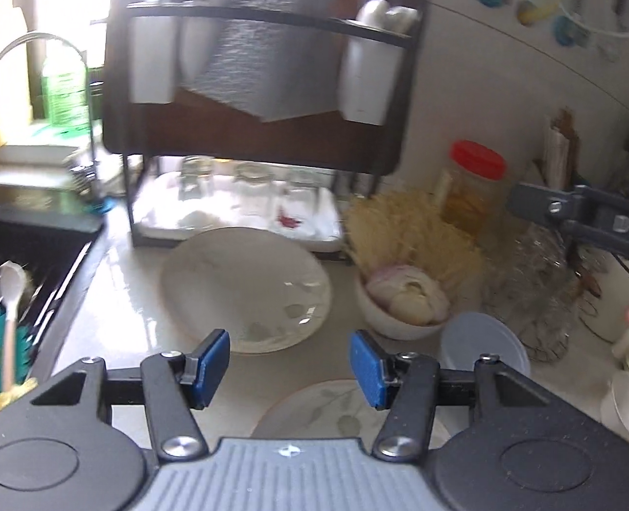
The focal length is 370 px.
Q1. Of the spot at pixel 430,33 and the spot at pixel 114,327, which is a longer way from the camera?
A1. spot at pixel 430,33

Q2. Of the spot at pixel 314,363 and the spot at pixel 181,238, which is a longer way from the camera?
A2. spot at pixel 181,238

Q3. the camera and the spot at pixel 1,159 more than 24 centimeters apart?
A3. yes

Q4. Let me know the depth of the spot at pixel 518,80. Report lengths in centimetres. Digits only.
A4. 46.6

